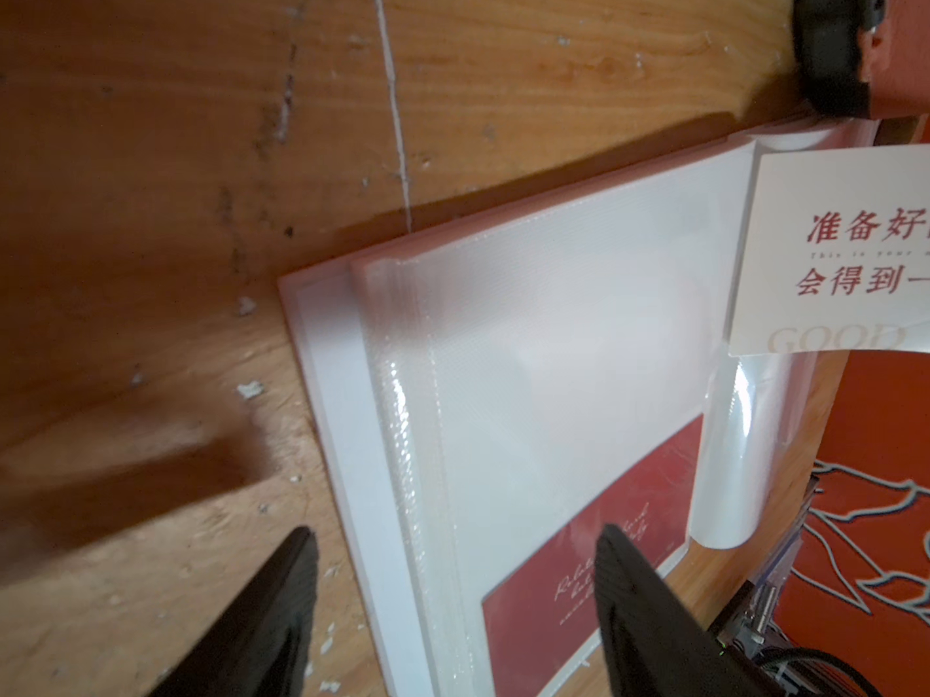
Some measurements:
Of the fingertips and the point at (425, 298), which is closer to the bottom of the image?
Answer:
The fingertips.
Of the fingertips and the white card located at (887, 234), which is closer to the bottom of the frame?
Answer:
The fingertips.
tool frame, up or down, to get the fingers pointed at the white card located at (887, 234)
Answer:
Up.
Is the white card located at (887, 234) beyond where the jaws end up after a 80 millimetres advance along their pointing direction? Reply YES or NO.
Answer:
YES.
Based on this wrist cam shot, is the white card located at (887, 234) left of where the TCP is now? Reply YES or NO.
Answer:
NO.
